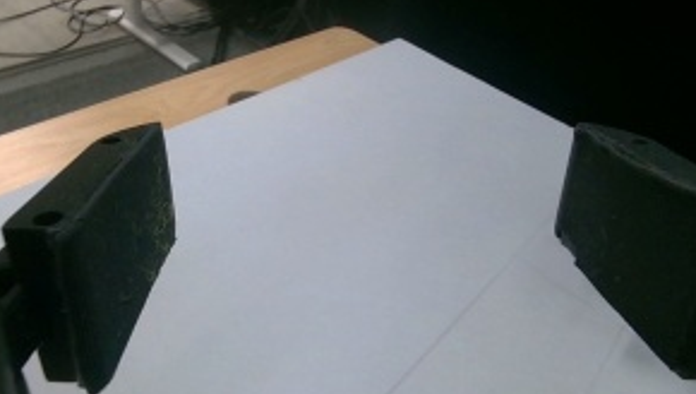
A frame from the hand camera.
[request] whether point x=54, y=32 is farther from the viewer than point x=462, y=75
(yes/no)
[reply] yes
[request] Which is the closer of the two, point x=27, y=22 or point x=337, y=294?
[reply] point x=337, y=294
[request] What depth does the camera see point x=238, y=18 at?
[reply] 2.05 m
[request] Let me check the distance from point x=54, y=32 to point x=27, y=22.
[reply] 0.12 m
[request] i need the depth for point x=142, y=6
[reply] 2.19 m
